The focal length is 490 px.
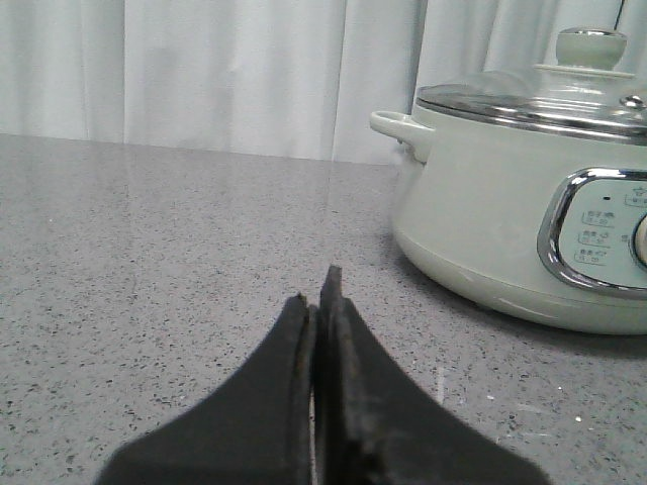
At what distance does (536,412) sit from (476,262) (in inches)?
3.88

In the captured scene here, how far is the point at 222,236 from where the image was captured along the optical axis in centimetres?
44.2

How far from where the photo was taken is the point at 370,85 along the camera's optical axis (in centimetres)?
74.8

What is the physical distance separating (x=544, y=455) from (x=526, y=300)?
10.5 cm

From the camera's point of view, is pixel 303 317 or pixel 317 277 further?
pixel 317 277

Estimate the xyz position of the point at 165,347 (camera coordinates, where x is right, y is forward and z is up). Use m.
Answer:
(-0.089, 0.278, -0.071)

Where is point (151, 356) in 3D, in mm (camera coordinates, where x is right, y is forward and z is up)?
(-94, 270, -74)

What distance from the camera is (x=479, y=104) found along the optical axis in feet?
1.03

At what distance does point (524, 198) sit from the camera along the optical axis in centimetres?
29.6

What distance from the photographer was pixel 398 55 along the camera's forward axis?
0.74 m

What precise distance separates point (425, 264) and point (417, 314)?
0.04 meters

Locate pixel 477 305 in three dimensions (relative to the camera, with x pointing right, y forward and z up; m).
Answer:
(0.110, 0.358, -0.062)

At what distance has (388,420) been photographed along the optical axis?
0.07m

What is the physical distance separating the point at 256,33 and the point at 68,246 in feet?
1.47

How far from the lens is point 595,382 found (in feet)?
0.93

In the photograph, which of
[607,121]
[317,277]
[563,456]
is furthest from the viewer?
[317,277]

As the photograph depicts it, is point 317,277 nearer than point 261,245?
Yes

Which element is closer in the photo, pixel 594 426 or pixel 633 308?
pixel 594 426

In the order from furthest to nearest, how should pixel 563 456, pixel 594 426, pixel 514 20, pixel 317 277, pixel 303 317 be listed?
1. pixel 514 20
2. pixel 317 277
3. pixel 594 426
4. pixel 563 456
5. pixel 303 317

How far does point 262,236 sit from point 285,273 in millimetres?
78

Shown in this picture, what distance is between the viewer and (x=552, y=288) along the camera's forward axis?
301mm

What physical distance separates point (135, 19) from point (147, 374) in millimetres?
591

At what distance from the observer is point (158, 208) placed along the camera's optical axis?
497mm
